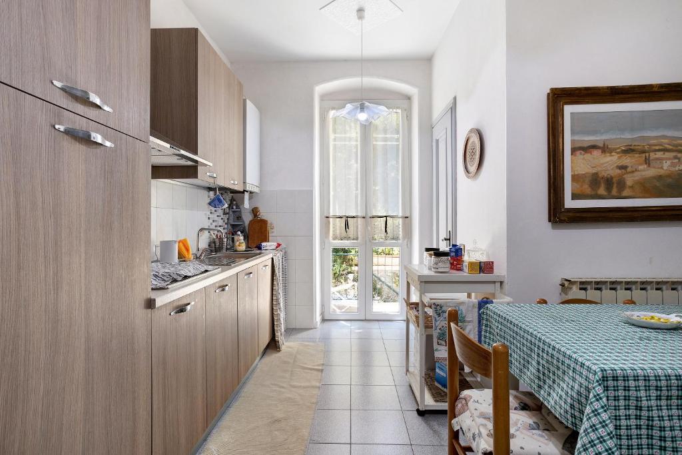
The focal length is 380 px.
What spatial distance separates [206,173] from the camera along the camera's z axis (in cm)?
248

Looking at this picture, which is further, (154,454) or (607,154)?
(607,154)

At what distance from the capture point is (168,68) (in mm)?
2391

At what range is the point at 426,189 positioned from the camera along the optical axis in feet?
13.7

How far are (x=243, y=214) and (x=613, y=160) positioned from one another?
10.8 ft

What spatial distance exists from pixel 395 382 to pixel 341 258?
2023mm

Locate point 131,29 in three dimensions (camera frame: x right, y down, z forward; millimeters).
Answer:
(-706, -666, 1264)

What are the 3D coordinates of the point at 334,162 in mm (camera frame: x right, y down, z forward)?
(-84, -787, 4523)

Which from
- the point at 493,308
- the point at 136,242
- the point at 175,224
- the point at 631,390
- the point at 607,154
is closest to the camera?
the point at 631,390

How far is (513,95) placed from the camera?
2.22 metres

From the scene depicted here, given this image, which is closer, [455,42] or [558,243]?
[558,243]

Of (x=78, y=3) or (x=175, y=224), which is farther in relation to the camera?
(x=175, y=224)

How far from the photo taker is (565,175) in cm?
220

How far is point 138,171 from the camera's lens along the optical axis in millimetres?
1294

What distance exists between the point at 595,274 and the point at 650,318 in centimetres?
96

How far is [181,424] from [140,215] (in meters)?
0.95

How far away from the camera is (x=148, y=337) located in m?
1.35

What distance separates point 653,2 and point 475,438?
2.67m

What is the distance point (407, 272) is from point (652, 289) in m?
1.42

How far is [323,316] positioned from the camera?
4617 millimetres

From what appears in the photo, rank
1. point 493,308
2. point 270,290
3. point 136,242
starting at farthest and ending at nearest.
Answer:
point 270,290 → point 493,308 → point 136,242

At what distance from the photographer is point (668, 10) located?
7.34ft

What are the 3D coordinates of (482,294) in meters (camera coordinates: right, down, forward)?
(0.97, 0.46, 2.58)
